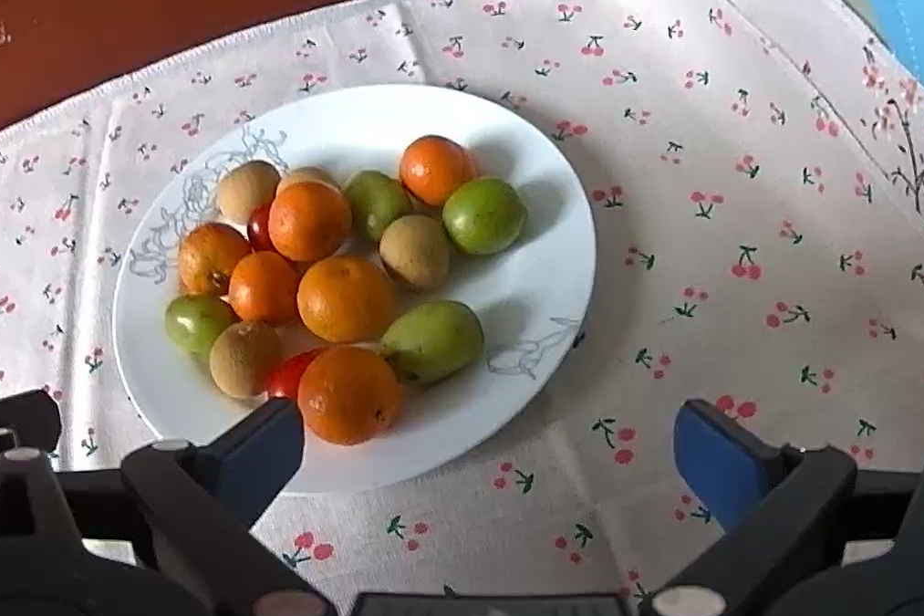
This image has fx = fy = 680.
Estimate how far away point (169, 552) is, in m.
0.07
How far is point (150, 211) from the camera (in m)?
0.30
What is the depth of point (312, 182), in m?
0.26
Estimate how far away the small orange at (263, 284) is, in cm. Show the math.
Actual size: about 2.7 cm
Endpoints: (262, 321), (264, 251)
Size in the image = sqrt((264 - 262)^2 + (321 - 251)^2) = 70 px
Distance from the camera = focal length * actual size / size in the image = 680 * 2.7 / 70 = 26.2 cm
